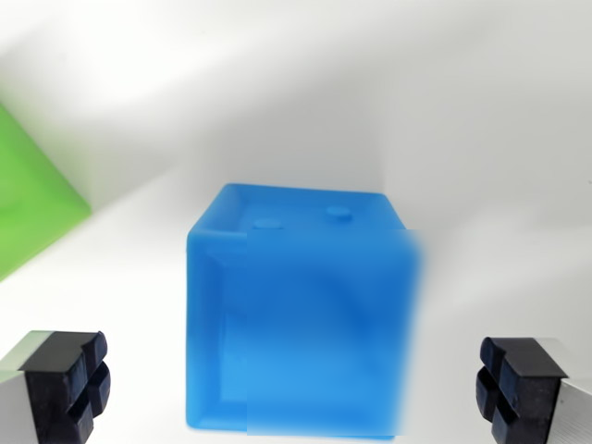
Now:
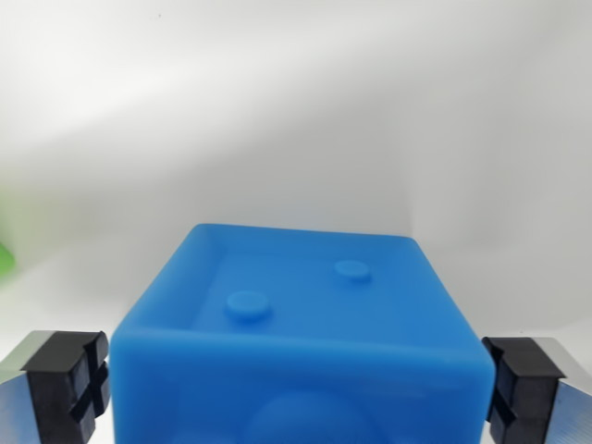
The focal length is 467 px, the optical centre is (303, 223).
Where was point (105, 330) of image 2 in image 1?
[158, 263]
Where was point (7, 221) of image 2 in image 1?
[89, 181]
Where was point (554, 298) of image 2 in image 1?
[488, 238]
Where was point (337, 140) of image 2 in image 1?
[328, 121]
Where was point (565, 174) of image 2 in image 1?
[491, 145]
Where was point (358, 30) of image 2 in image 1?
[342, 43]
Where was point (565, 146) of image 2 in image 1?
[491, 125]
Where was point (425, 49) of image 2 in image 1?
[389, 56]
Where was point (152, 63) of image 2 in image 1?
[197, 66]
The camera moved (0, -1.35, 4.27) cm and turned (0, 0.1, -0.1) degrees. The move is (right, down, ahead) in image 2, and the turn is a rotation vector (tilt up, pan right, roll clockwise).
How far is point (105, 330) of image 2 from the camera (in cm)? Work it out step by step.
In image 1: (158, 263)
Lens distortion: small
With the camera's turn undone = (158, 263) rotated by (0, -0.1, 0.1) degrees = (157, 263)
Disparity in y = 263 − 330 = -67 px
Pixels from centre = 263 − 223 = 40 px
Depth = (focal length × move down − pixels from centre × move ahead) / disparity = (467 × (-1.35) − 40 × 4.27) / (-67) = (-630.45 − 170.8) / (-67) = -801.25 / (-67) = 12.0 cm
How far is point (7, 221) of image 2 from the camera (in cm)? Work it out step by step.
In image 1: (89, 181)
Lens distortion: small
With the camera's turn undone = (89, 181) rotated by (0, -0.1, 0.1) degrees = (88, 181)
Disparity in x = 88 − 7 = 81 px
Pixels from centre = 88 − 303 = -215 px
Depth = (focal length × move right − pixels from centre × move ahead) / disparity = (467 × 0 − (-215) × 4.27) / 81 = (0 − (-918.05)) / 81 = 918.05 / 81 = 11.3 cm
